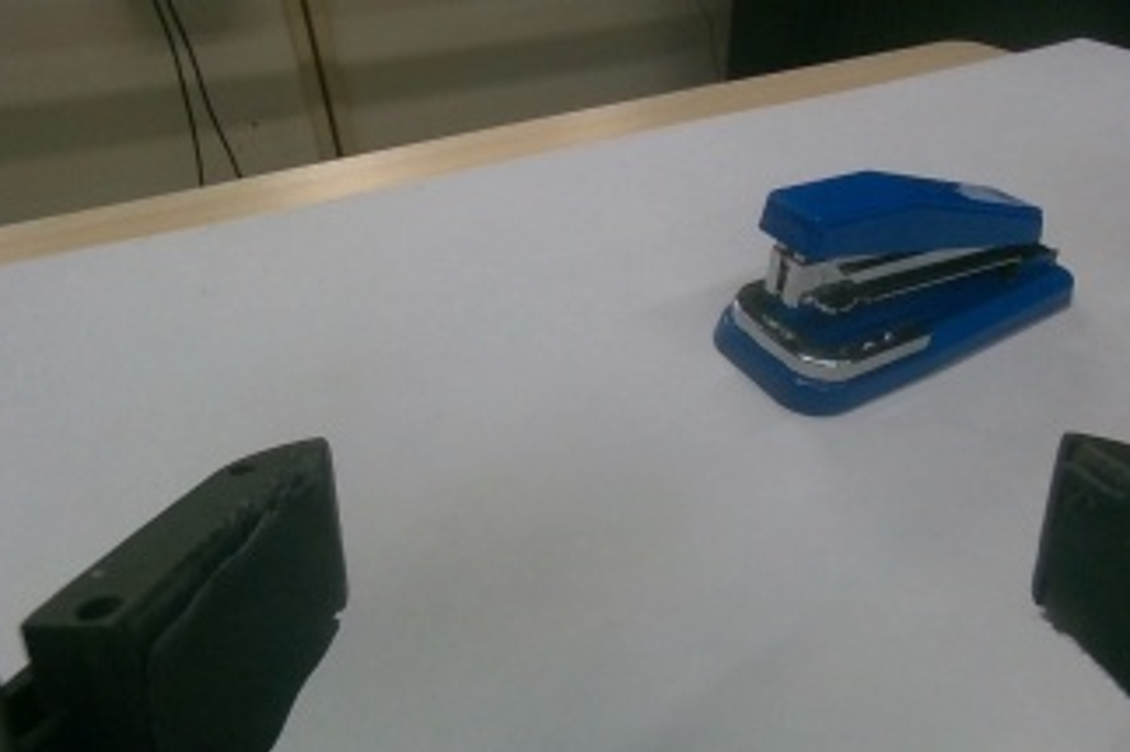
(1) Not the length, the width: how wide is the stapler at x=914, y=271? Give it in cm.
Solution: 6.8
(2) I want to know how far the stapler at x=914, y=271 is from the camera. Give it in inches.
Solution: 9.8
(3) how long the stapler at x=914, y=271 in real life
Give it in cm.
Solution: 11.3
